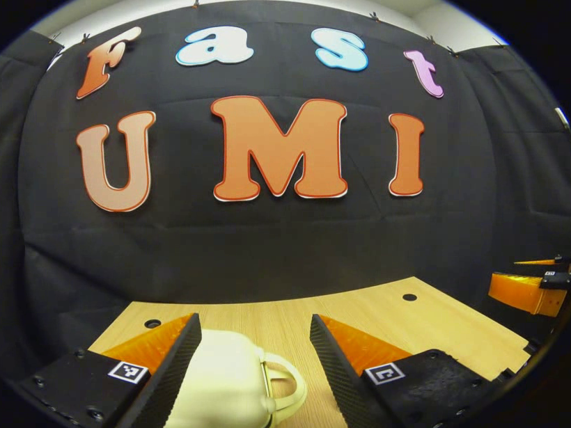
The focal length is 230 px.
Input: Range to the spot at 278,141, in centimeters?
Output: 54.2
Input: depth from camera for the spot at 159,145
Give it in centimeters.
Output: 48.7
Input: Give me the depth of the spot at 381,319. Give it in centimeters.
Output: 51.0
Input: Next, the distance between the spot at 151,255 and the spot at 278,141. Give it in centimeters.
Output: 52.0
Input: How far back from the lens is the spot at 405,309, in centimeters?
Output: 53.4
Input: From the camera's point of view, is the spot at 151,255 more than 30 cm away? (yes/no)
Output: yes
